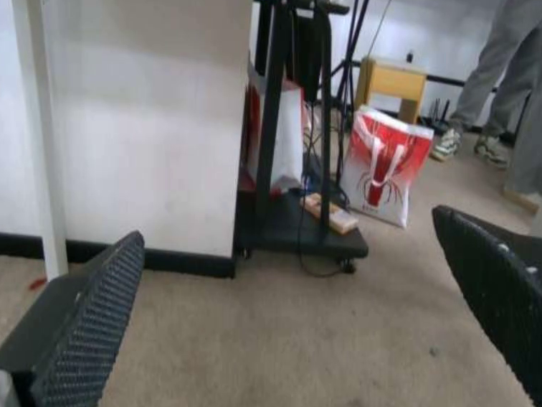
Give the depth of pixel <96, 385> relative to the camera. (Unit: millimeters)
84 millimeters.
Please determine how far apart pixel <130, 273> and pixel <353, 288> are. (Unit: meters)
1.001 meters.
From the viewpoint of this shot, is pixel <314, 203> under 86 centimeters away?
No.
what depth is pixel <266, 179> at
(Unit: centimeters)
103.0 centimeters.
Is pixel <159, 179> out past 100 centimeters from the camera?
No.
